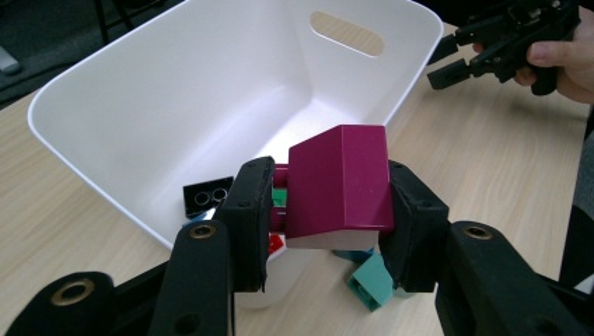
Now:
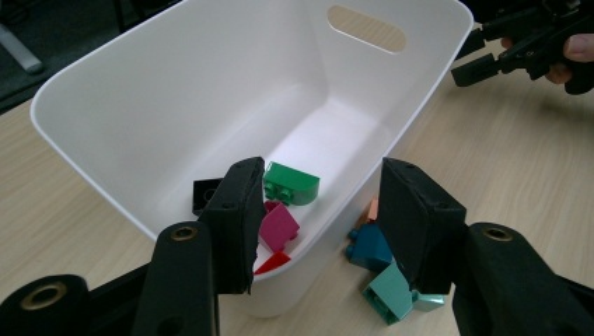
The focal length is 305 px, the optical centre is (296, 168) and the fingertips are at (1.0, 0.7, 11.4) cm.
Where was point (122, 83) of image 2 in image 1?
[115, 87]
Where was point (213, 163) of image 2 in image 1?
[203, 163]
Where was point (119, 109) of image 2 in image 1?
[113, 112]
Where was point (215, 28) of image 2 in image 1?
[204, 33]
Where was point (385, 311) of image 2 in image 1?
[368, 299]
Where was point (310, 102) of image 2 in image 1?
[295, 103]
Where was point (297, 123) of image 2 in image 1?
[283, 124]
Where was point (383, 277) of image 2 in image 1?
[365, 267]
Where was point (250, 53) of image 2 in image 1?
[237, 57]
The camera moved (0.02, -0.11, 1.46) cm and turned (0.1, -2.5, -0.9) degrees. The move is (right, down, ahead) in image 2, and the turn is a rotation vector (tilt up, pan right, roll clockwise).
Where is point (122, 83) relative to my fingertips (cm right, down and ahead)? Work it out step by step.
In image 1: (115, 87)
Lens distortion: small
Corrected for the turn = (115, 87) rotated by (-0.1, 2.5, 0.9) degrees = (134, 87)
Disparity in x = 134 − 122 = 12 px
Pixels from centre = 134 − 296 = -162 px
Depth = (focal length × move right − pixels from centre × move ahead) ÷ disparity = (305 × 0.02 − (-162) × 1.46) ÷ 12 = (6.1 − (-236.52)) ÷ 12 = 242.62 ÷ 12 = 20.2 cm
Right of the camera = (x − centre x) × depth ÷ focal length = (122 − 296) × 20.2 ÷ 305 = -11.5 cm
Down from the camera = (y − centre y) × depth ÷ focal length = (83 − 168) × 20.2 ÷ 305 = -5.6 cm
Offset = (right, down, depth) − fingertips = (-11.5, -5.6, 20.2) − (1.0, 0.7, 11.4) = (-12.5, -6.3, 8.8) cm
If I closed now, would that point be between the fingertips? no
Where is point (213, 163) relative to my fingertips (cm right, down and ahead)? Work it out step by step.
In image 1: (203, 163)
Lens distortion: small
Corrected for the turn = (203, 163) rotated by (-0.1, 2.5, 0.9) degrees = (217, 162)
Disparity in x = 217 − 213 = 4 px, too small to triangulate
Depth ≈ 31.2 cm
Right of the camera = (x − centre x) × depth ÷ focal length = (213 − 296) × 31.2 ÷ 305 = -8.5 cm
Down from the camera = (y − centre y) × depth ÷ focal length = (163 − 168) × 31.2 ÷ 305 = -0.5 cm
Offset = (right, down, depth) − fingertips = (-8.5, -0.5, 31.2) − (1.0, 0.7, 11.4) = (-9.5, -1.2, 19.8) cm
If I closed now, would that point be between the fingertips? no
